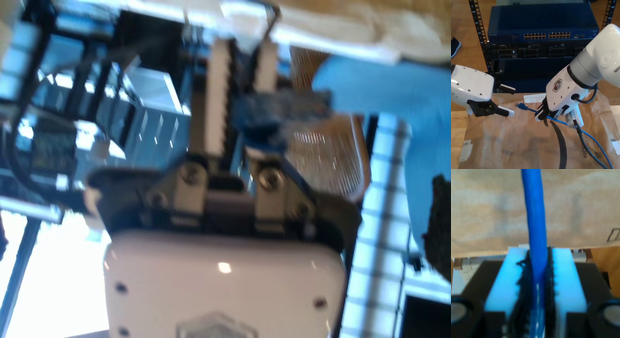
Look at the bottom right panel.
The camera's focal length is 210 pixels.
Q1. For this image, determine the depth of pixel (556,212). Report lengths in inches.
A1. approximately 12.2 in

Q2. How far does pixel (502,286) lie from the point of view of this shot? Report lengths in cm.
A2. approximately 7.7 cm

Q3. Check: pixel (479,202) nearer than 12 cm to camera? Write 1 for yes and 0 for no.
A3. 0

